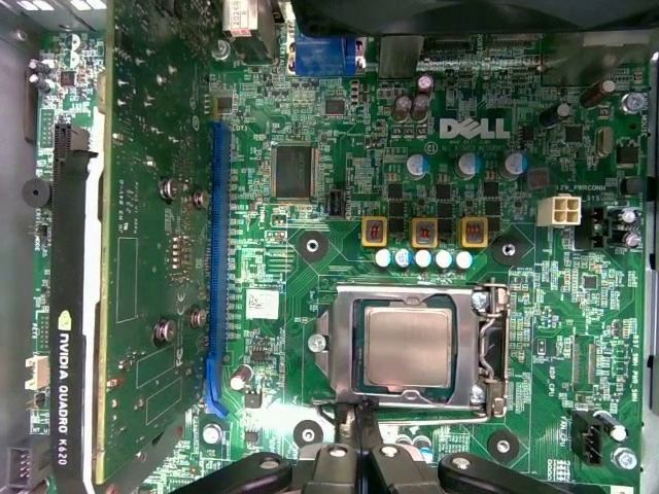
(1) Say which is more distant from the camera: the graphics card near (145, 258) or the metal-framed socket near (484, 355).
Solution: metal-framed socket
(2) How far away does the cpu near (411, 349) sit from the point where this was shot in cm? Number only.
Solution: 15.3
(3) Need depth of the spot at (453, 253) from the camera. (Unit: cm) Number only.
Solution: 15.5
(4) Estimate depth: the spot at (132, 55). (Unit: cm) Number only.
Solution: 10.0
